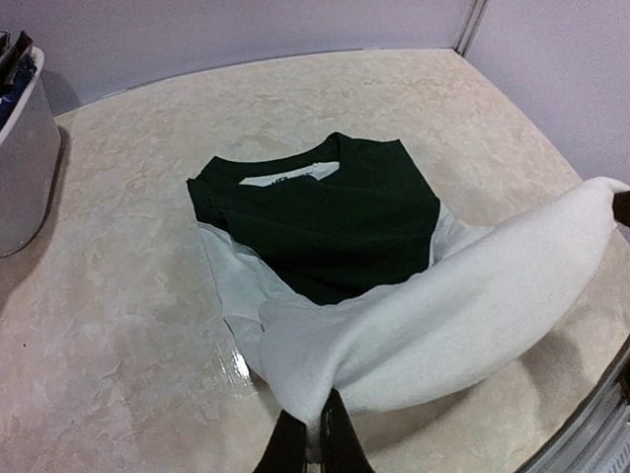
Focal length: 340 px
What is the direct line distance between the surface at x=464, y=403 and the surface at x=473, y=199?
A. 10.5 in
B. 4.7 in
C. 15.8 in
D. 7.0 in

A

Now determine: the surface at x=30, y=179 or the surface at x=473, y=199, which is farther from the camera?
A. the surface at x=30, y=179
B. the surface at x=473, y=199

B

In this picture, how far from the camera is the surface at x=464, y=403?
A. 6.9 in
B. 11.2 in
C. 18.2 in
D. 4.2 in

B

